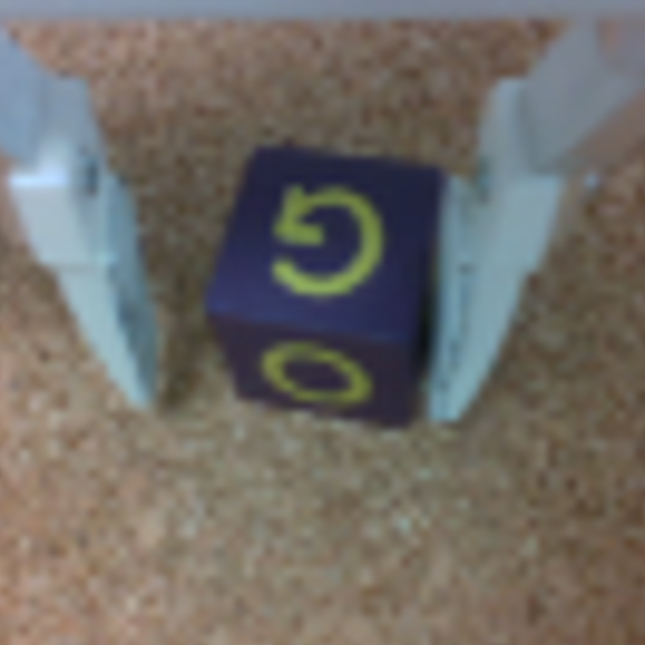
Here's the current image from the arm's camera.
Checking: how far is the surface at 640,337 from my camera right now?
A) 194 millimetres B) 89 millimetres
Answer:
A
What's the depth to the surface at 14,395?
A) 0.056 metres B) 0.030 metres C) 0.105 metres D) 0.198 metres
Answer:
D
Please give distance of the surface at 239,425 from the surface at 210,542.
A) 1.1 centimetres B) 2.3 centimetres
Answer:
B
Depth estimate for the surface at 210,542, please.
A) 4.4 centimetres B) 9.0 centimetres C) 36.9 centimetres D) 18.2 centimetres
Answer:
D
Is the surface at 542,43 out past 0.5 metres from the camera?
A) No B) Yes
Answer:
A
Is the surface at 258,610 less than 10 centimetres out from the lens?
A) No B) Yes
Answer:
A
